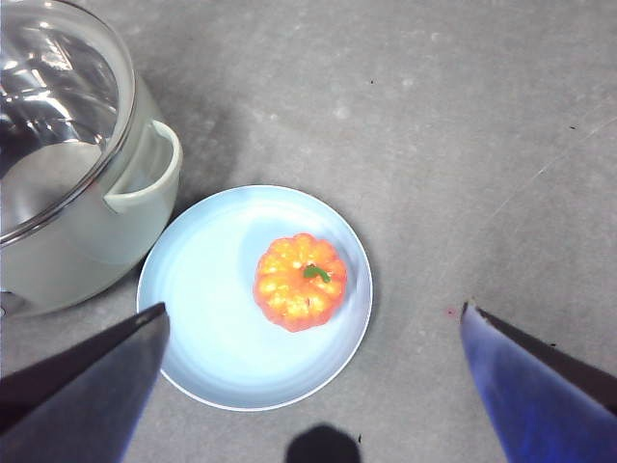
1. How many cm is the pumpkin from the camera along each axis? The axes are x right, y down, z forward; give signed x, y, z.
(-1.3, 4.2, 34.8)
